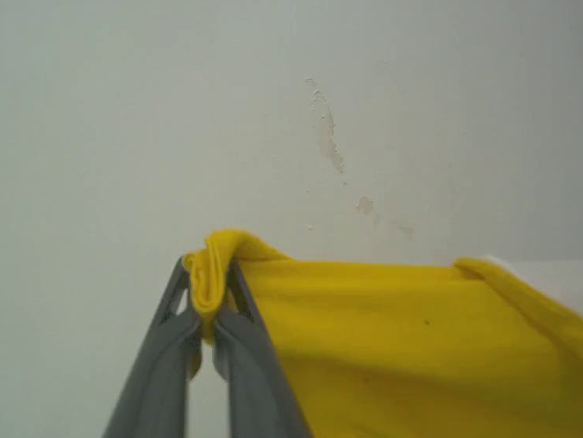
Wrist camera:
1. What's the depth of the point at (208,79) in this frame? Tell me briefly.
Estimated at 39.7 cm.
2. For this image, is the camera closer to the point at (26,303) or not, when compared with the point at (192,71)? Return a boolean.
true
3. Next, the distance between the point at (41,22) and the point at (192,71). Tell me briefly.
I'd say 15.3 cm.
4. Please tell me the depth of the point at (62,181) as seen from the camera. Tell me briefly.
Close to 34.0 cm.
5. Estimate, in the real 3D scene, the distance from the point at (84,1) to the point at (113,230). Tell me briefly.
They're about 22.7 cm apart.
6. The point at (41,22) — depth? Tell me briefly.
About 33.5 cm.
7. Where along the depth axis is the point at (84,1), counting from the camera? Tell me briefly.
Maybe 35.0 cm.
